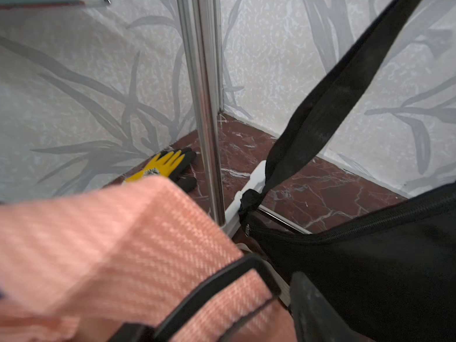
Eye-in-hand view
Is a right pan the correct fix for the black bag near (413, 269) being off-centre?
yes
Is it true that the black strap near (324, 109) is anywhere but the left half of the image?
yes
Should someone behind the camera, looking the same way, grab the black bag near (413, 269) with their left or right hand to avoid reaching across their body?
right
